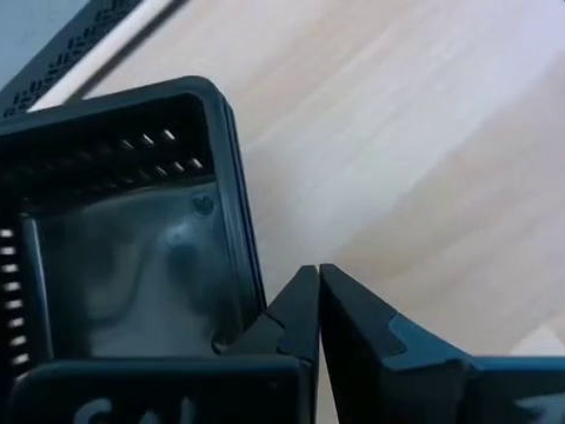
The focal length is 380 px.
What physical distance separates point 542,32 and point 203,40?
13.9 centimetres

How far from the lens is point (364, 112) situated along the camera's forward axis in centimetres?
15.9

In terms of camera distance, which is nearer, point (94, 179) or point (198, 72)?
point (94, 179)

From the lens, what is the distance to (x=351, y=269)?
15.9 centimetres

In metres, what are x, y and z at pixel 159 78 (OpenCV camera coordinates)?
(-0.055, -0.059, 0.169)

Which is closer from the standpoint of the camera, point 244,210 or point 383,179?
point 244,210

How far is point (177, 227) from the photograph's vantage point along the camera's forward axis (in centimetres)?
15.8

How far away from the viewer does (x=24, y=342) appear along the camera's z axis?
0.15m

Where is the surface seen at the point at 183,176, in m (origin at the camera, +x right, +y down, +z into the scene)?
(-0.040, -0.014, 0.153)

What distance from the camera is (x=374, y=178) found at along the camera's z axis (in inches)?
6.32

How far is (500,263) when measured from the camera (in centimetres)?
15.5

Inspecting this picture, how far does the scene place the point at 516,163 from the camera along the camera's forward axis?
0.15 metres

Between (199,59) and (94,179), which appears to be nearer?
(94,179)

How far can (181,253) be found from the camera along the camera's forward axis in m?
0.16

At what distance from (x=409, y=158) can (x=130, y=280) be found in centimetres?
12.7

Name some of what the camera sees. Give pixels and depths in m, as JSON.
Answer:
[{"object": "black basket", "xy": [112, 236], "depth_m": 0.160}]

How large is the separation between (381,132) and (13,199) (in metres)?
0.15

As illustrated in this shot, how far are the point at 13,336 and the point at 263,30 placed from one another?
16.4 centimetres
